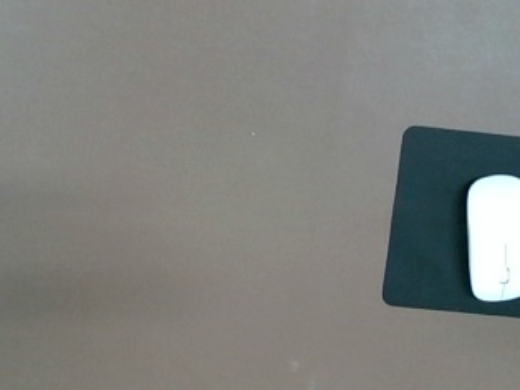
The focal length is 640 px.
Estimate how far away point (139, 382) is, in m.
0.59
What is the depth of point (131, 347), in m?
0.58
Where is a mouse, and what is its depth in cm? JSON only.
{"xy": [499, 204], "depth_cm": 54.6}
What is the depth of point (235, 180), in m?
0.56
